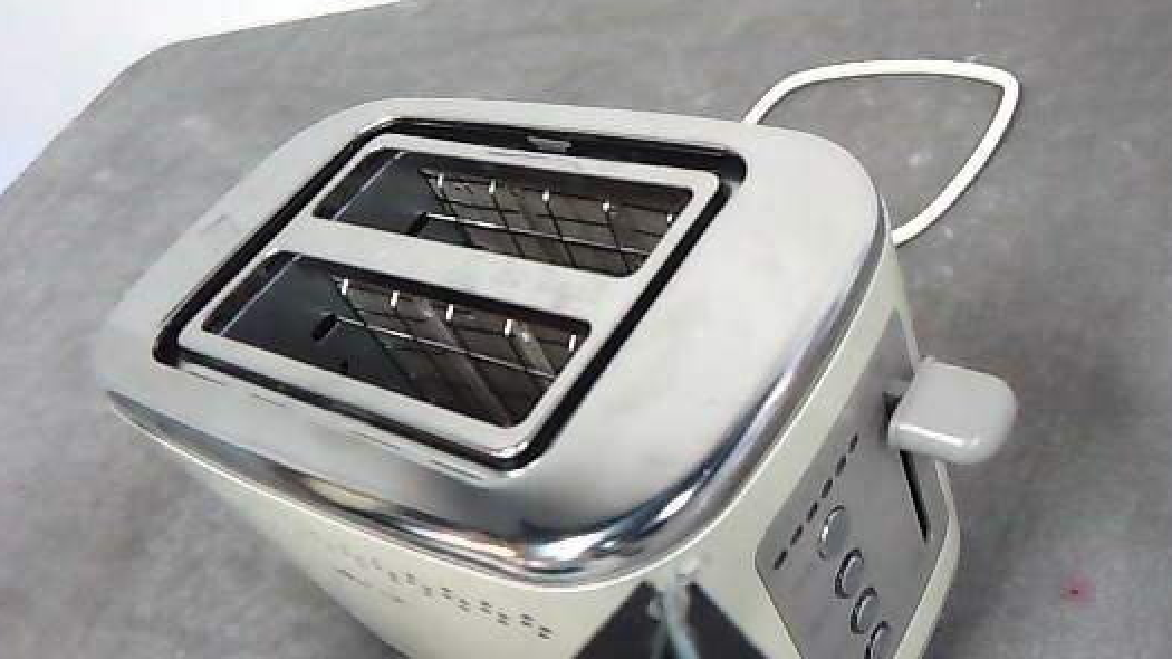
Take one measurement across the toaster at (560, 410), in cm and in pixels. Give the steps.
Real span ≈ 27.1 cm
Edge pixels: (101, 373), (995, 446)
Apparent span = √((995 - 101)² + (446 - 373)²) = 897 px
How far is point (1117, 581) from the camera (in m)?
0.360
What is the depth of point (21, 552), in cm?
57.5
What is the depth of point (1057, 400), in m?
0.416
